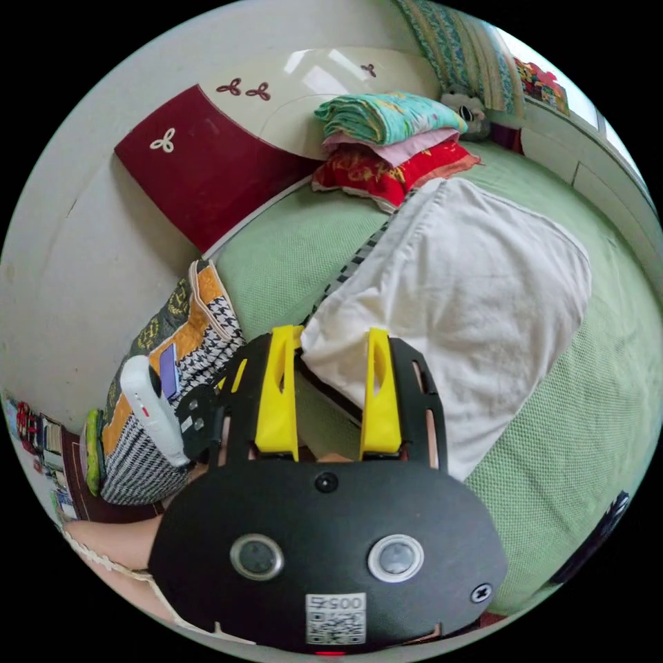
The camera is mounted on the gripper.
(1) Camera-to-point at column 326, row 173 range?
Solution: 0.531 meters
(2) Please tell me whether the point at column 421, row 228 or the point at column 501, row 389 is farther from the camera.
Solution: The point at column 421, row 228
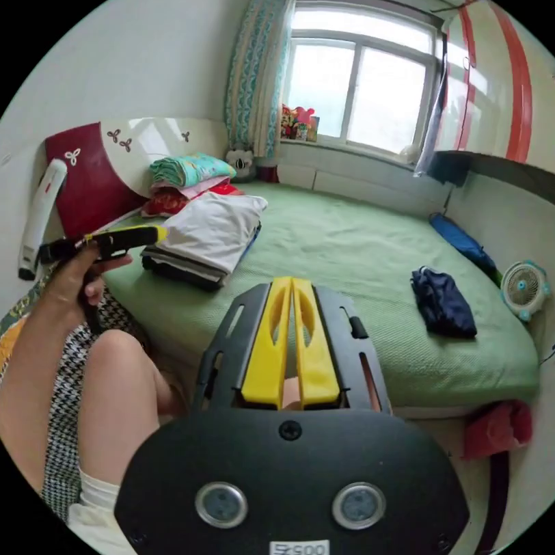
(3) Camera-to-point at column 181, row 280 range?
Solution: 0.556 meters
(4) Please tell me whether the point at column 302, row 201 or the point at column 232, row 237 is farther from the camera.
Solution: The point at column 302, row 201
